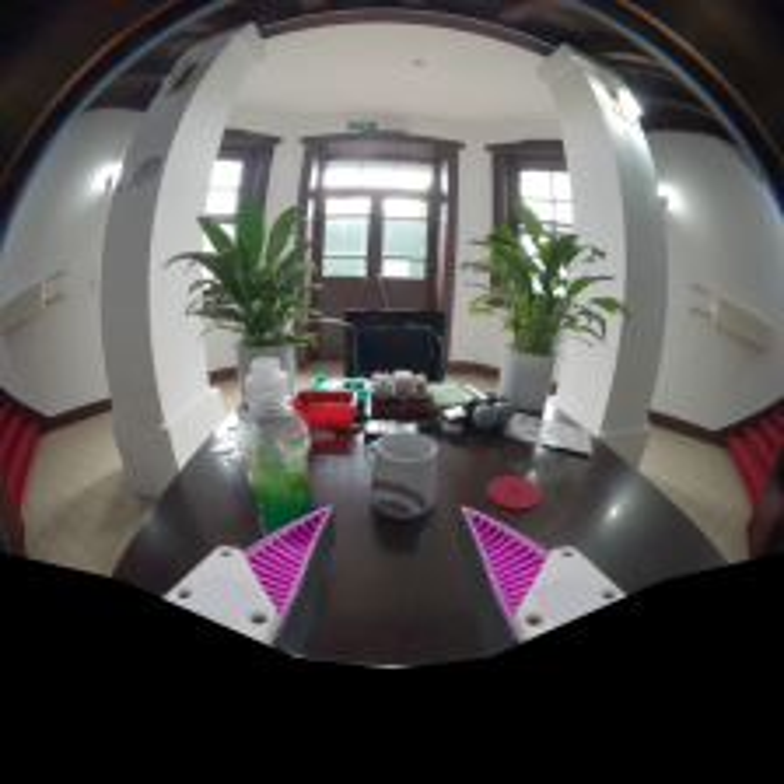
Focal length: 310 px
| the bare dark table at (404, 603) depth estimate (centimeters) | 26.2 |
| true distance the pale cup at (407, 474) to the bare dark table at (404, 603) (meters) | 0.164 |
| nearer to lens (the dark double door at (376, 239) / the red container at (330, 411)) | red container |
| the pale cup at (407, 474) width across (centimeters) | 8.3 |
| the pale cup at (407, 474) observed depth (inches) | 14.8 |
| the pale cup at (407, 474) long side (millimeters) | 120 |
